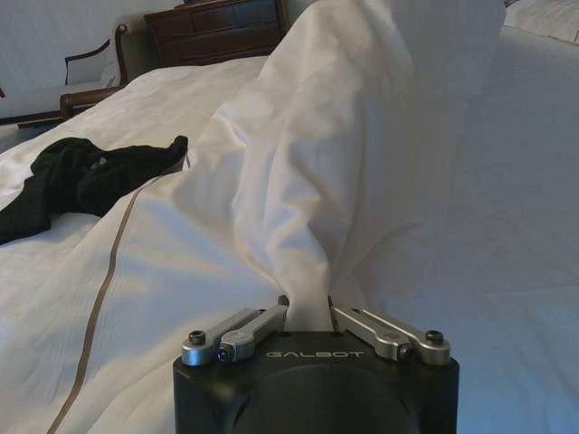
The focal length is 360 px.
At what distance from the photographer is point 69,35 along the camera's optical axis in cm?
355.6

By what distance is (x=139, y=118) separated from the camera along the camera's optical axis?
39.20 inches

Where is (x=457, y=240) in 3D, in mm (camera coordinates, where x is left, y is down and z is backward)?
(-206, 26, -424)

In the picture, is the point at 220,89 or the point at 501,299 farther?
the point at 220,89

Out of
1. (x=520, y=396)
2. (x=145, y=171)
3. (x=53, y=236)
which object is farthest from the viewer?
(x=145, y=171)

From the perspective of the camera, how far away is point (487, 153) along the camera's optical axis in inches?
23.59

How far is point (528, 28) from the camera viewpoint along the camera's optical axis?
1.34 metres

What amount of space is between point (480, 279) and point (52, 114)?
3.79 meters

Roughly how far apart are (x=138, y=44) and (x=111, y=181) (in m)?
3.07

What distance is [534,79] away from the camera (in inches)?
34.58

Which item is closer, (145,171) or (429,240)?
(429,240)

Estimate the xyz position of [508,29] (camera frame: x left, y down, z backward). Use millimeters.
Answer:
(-898, -763, -1414)

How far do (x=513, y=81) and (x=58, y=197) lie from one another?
103.9 centimetres

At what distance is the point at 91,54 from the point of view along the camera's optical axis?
3541 mm

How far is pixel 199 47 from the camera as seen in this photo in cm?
305.8

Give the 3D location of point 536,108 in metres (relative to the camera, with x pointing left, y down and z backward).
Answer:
(-0.513, -0.225, -0.720)

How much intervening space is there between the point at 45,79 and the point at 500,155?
461.8 cm

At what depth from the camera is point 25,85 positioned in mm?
3880

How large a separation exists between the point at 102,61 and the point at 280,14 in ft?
6.30

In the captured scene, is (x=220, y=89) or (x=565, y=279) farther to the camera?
(x=220, y=89)

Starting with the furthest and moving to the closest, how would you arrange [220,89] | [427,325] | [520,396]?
[220,89] > [427,325] > [520,396]

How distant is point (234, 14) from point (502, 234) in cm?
307.5

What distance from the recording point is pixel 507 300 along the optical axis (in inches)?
13.38
